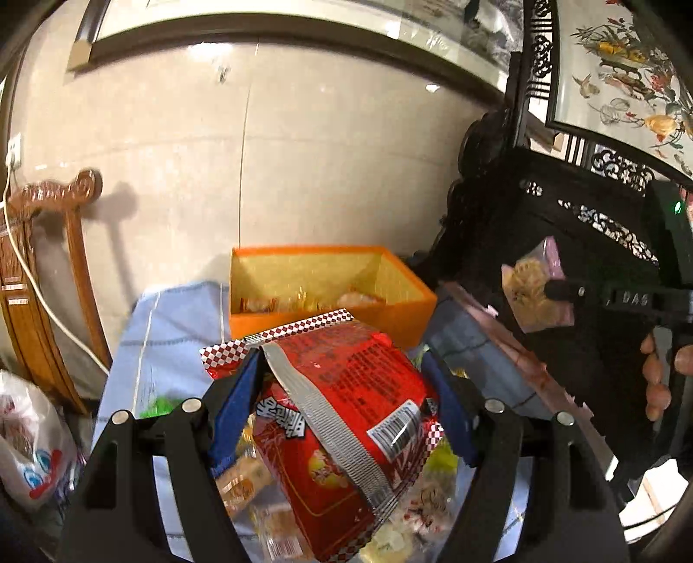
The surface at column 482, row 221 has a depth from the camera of fifty-nine centimetres.
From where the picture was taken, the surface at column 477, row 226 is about fifty-nine centimetres away.
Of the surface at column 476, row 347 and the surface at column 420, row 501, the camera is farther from the surface at column 476, row 347.
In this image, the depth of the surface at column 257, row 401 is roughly ten centimetres.
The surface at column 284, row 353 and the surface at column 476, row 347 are fifty-one centimetres apart.
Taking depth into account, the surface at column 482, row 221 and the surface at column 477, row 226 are two centimetres apart.
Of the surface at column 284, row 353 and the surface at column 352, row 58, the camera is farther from the surface at column 352, row 58.
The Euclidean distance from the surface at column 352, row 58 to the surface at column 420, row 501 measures seventy centimetres.
